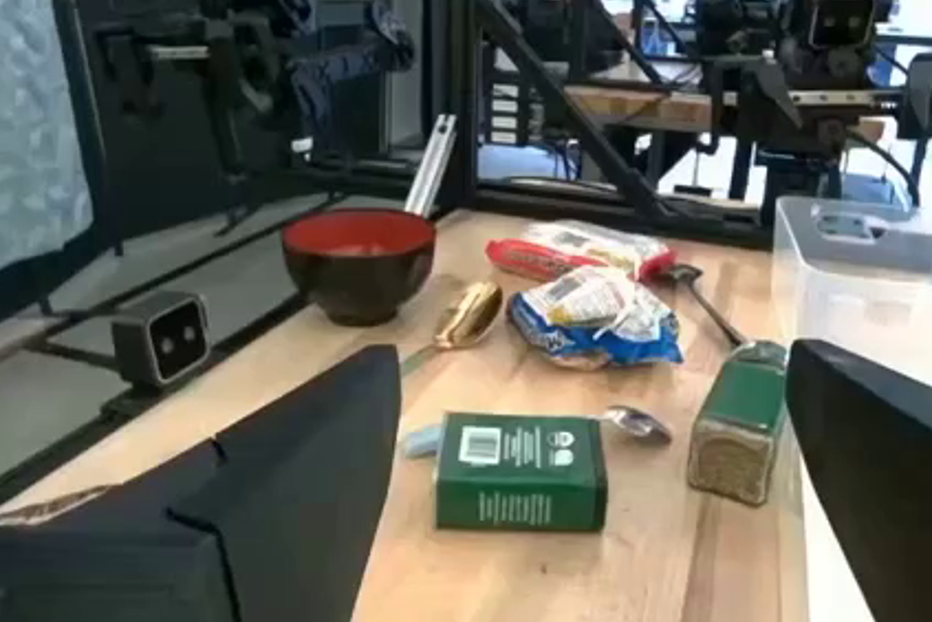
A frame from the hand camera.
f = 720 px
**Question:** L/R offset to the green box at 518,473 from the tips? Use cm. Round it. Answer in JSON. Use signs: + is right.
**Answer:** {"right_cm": -2}

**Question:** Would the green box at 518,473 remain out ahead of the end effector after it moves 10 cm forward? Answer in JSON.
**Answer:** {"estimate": true}

